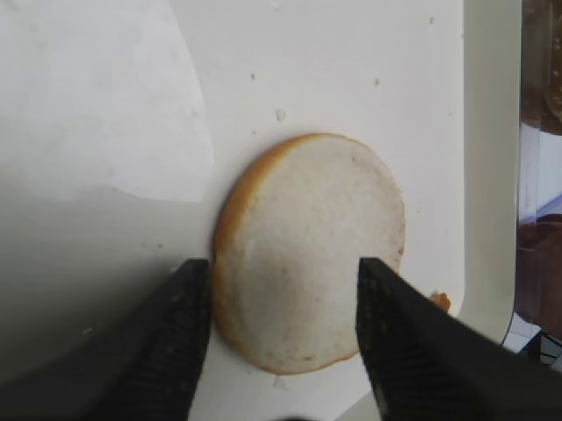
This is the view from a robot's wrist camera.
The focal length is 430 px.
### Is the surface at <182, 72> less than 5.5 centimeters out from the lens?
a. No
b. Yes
a.

